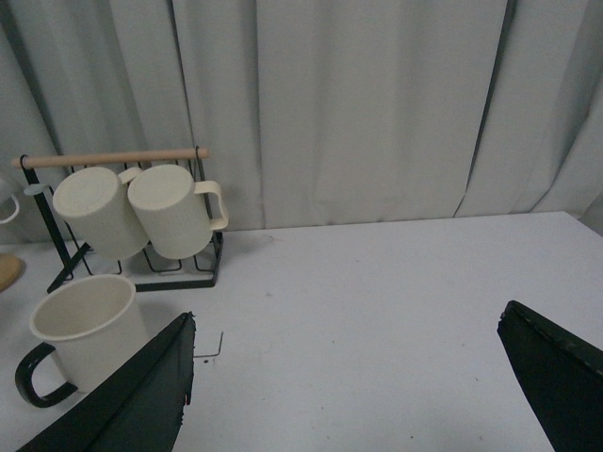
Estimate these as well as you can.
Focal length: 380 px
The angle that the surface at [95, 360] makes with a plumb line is 7 deg.
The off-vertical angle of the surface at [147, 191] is 67 deg.
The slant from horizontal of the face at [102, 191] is 27 deg.
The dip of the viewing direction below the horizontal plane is 30 deg.
